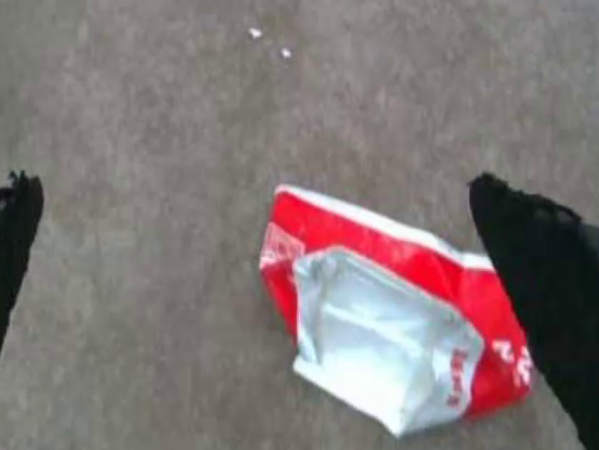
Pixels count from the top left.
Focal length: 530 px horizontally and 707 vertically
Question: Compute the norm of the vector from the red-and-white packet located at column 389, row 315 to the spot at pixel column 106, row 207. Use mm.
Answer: They're about 207 millimeters apart.

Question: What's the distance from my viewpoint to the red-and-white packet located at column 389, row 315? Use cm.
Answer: I'd estimate 28.7 centimeters.

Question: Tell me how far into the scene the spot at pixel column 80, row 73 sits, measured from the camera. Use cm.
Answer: I'd say 41.4 centimeters.

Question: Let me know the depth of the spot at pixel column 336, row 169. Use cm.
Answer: 37.3 centimeters or so.

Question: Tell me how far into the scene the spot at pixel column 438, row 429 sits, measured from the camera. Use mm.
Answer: Looks like 310 millimeters.

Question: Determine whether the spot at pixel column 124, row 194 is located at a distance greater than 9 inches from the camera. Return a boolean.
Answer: true

